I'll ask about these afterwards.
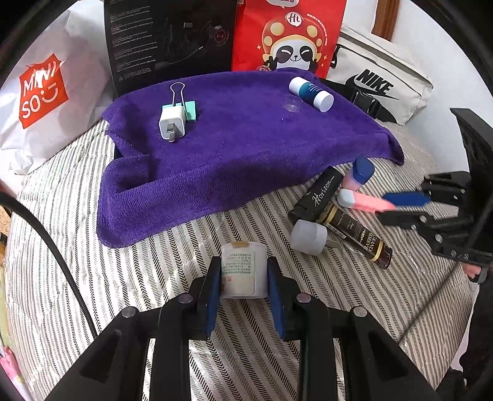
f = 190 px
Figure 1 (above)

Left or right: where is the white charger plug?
Left.
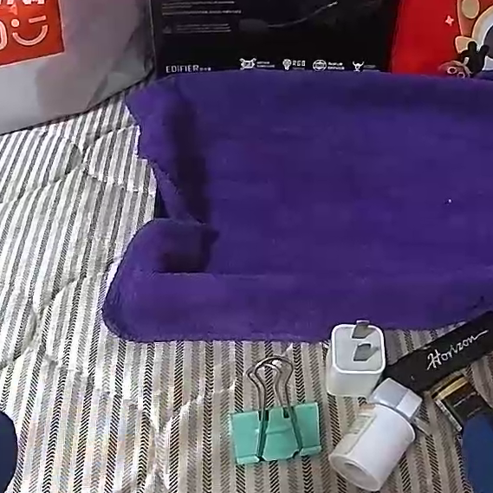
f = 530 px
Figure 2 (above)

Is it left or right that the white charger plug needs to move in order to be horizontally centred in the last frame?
Left.
